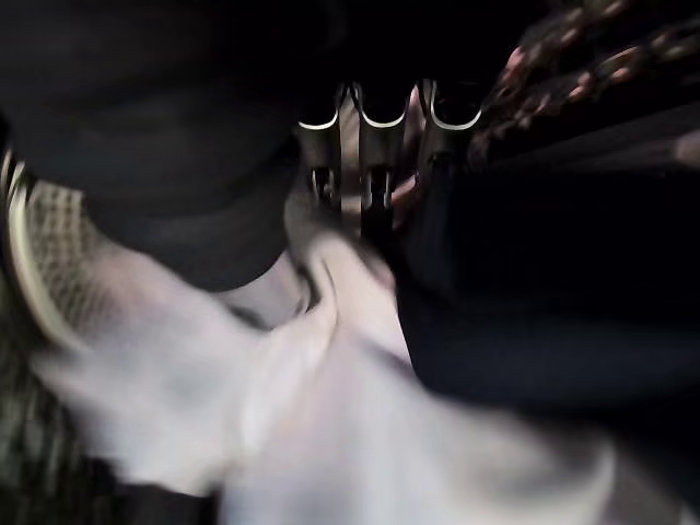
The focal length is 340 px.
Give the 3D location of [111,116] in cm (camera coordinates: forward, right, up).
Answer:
(7.4, -4.8, 3.5)

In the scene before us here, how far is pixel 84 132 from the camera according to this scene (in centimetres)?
7.8

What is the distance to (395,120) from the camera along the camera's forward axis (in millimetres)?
91

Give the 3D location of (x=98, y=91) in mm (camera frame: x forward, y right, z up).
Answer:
(68, -46, 37)

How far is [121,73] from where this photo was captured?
6.6cm

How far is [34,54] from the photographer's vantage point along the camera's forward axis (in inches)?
2.42

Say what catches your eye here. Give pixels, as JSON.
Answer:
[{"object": "white cloth", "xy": [361, 427]}]

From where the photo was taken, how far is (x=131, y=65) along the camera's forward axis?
6.5 cm

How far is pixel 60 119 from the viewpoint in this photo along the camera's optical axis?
0.075 metres

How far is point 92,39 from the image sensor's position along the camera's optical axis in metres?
0.060

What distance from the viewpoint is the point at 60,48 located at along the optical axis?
0.199 feet
